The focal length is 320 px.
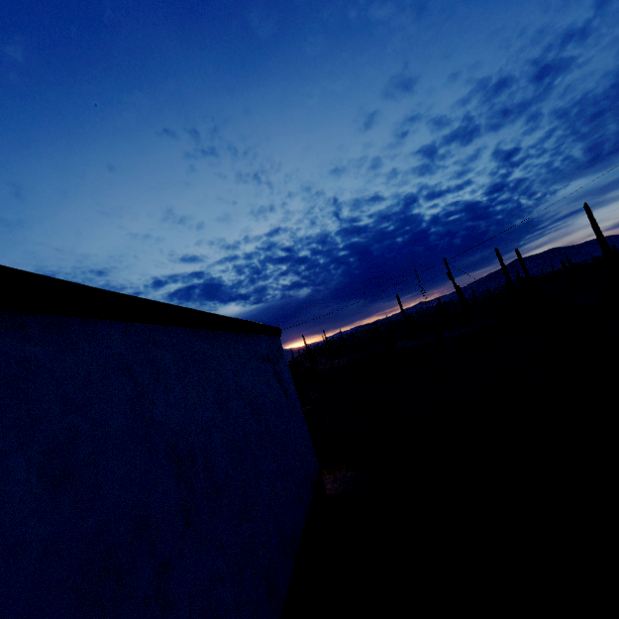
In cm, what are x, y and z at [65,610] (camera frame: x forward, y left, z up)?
(180, 141, -174)

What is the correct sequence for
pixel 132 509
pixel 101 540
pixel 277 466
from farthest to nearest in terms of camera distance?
pixel 277 466 → pixel 132 509 → pixel 101 540

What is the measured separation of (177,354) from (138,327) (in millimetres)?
691

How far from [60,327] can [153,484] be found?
154cm

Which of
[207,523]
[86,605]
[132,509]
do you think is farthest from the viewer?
[207,523]

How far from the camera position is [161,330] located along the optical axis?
3.67m

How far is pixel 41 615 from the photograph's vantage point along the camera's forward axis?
1.68 metres

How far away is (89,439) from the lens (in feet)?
7.56

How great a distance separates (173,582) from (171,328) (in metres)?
2.48

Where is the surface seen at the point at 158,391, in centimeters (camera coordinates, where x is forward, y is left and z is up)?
(325, 157, -86)

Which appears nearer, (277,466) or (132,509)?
(132,509)

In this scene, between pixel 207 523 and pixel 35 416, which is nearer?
pixel 35 416

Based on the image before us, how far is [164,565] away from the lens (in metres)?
2.59

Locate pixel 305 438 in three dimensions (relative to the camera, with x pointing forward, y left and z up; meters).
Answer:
(8.70, 0.15, -3.57)

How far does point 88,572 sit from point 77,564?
109 millimetres

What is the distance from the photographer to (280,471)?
596cm

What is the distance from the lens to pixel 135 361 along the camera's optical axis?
3054mm

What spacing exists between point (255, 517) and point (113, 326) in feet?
10.8

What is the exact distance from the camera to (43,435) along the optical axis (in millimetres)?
1996

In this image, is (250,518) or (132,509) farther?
(250,518)

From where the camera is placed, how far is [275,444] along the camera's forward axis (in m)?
6.19

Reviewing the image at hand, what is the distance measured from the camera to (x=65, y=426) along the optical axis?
2.16 meters

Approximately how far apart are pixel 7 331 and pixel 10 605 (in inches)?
58.2
